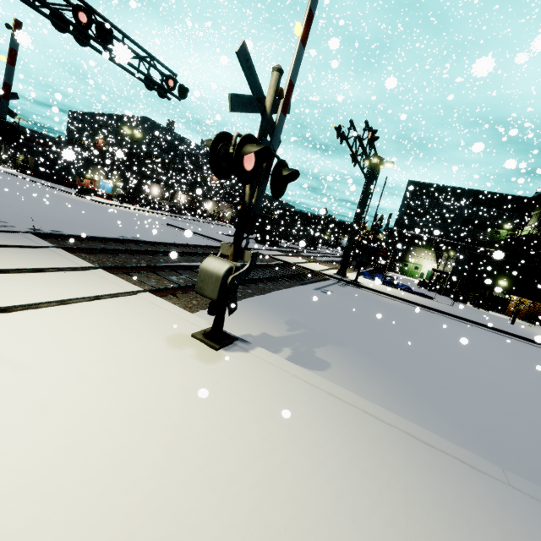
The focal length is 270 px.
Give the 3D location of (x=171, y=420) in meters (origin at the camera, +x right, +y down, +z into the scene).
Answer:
(-1.19, 1.80, 3.24)

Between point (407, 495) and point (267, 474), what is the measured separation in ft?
5.32

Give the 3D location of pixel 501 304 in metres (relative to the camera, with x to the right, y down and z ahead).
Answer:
(21.81, 3.23, 25.52)

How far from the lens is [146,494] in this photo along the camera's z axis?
236 centimetres

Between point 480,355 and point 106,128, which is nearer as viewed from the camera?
point 480,355

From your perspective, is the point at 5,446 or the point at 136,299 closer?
the point at 5,446

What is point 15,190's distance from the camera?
24.4 metres

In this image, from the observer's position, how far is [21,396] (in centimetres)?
303

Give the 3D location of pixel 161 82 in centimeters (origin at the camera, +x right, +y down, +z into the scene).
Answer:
(-577, -999, 1437)

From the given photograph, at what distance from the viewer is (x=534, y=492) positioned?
3.56m

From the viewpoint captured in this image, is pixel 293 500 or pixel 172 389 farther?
pixel 172 389

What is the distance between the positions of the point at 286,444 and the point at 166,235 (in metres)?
20.0

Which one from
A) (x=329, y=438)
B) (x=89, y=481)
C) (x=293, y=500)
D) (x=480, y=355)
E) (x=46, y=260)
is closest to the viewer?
(x=89, y=481)

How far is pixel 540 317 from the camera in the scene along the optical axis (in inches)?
430

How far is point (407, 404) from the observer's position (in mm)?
5500

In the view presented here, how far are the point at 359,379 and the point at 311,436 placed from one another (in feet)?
9.45

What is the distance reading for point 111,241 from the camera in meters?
12.7

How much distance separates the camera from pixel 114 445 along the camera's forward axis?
2748 millimetres

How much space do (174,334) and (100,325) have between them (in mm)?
1298

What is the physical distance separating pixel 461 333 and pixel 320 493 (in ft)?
45.4

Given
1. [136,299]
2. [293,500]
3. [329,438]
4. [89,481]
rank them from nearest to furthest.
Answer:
[89,481], [293,500], [329,438], [136,299]

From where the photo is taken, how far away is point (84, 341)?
4.34 metres

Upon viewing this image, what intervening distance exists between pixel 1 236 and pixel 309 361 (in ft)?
34.5
